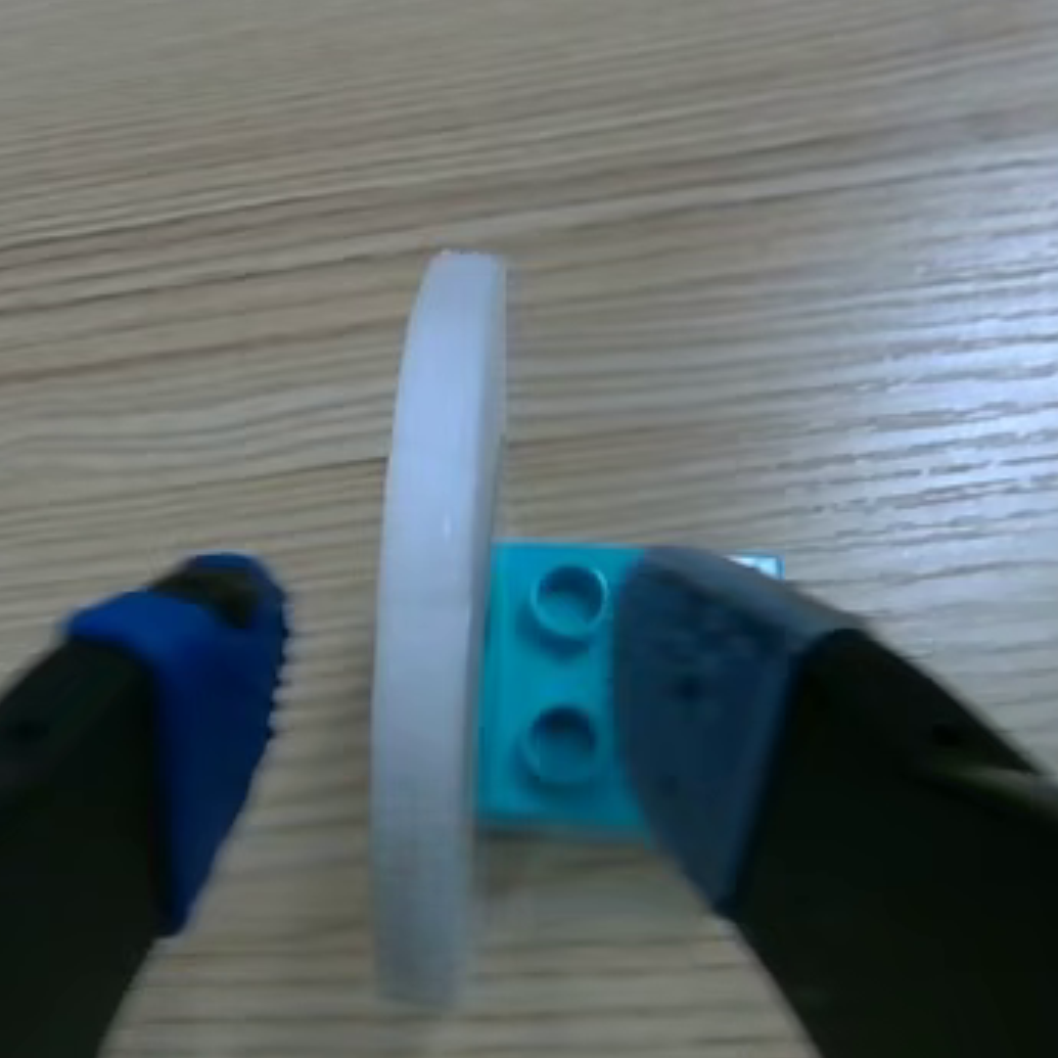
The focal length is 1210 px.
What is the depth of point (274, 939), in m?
0.16
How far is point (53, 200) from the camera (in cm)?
20.5
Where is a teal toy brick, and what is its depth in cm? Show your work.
Location: (550, 774)
Opposite edges: (561, 544), (561, 829)
Span in pixels = 829 − 544 = 285 px
Real span ≈ 3.3 cm
Depth = focal length × real span ÷ span in pixels = 1210 × 3.3 ÷ 285 = 14.0 cm
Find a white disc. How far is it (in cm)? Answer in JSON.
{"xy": [449, 424], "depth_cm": 11.0}
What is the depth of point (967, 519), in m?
0.16
